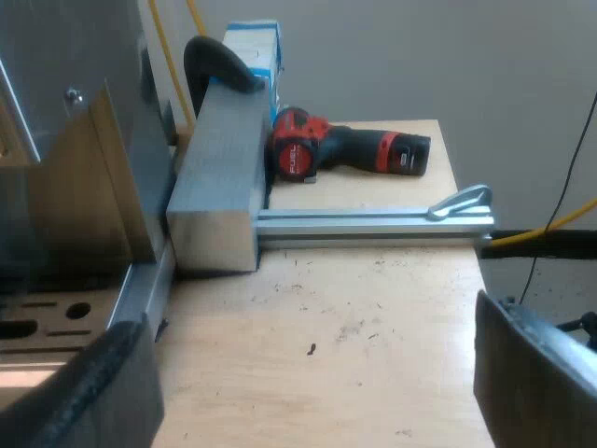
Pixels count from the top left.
<question>30 inches: is point [129, 288] farther than that from the camera?
a) Yes
b) No</question>
<answer>b)</answer>
<question>Estimate the camera's range to point [6, 184].
a) 18.2 inches
b) 25.7 inches
c) 51.1 inches
d) 36.2 inches</question>
<answer>a)</answer>
<question>Who is nearer to the camera, point [284, 367] or point [576, 48]?
a) point [576, 48]
b) point [284, 367]</question>
<answer>b)</answer>
<question>Estimate the true distance between point [576, 48] and point [6, 184].
a) 11.1 inches
b) 47.0 inches
c) 22.9 inches</question>
<answer>b)</answer>
